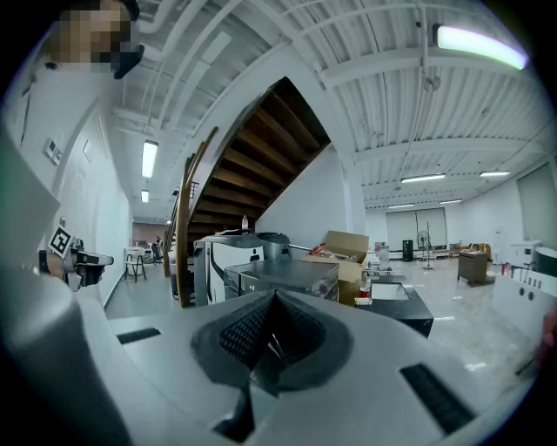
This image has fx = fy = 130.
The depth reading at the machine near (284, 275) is 0.63 metres.
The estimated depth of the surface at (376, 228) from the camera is 4.15 metres.
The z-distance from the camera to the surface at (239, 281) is 0.66 metres.
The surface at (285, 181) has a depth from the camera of 2.12 metres.
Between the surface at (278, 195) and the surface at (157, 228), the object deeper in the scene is the surface at (157, 228).
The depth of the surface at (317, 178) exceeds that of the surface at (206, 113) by 0.90 metres.
